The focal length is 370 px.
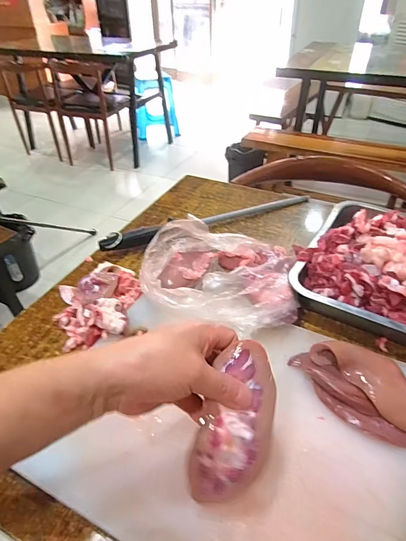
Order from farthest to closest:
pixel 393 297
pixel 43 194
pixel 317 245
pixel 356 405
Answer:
pixel 43 194 → pixel 317 245 → pixel 393 297 → pixel 356 405

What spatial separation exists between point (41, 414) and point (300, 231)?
21.27 inches

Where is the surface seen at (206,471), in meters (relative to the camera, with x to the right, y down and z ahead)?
(0.002, 0.161, 0.296)

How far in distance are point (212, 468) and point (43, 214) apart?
2.092 meters

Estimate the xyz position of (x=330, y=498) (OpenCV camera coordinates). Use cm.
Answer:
(11.2, 20.0, 32.4)

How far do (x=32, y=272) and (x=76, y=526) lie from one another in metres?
1.570

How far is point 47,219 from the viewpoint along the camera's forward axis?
208.4cm

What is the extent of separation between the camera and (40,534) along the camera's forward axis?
312 millimetres

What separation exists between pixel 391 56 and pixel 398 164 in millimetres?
787

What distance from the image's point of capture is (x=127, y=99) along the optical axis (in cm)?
264.4

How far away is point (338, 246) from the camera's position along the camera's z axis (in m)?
0.549

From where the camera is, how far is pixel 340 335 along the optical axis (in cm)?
48.0

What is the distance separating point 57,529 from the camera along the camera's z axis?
312 mm

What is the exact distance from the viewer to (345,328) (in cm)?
49.3

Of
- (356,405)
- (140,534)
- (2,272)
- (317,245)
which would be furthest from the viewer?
(2,272)

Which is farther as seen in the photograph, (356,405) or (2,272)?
(2,272)

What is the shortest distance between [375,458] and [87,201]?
2325 mm

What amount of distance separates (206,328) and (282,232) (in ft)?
1.338

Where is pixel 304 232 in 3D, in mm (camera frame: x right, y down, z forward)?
(184, -70, 671)

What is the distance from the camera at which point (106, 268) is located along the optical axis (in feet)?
1.737

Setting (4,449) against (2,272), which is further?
(2,272)

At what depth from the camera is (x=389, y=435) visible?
361mm

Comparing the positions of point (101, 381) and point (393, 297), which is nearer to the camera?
point (101, 381)
